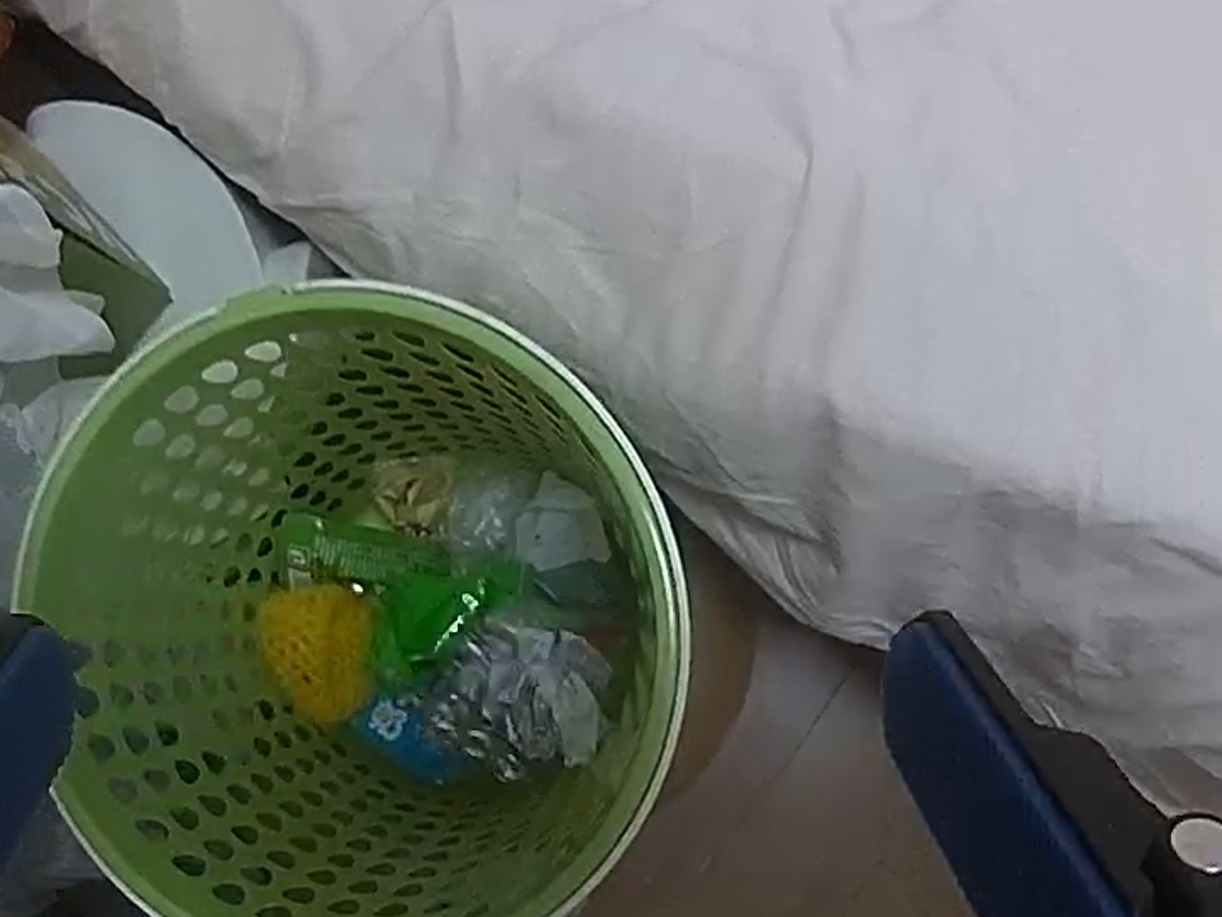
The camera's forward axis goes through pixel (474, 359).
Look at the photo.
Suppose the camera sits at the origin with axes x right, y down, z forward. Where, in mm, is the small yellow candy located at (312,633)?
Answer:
(-86, 160, 552)
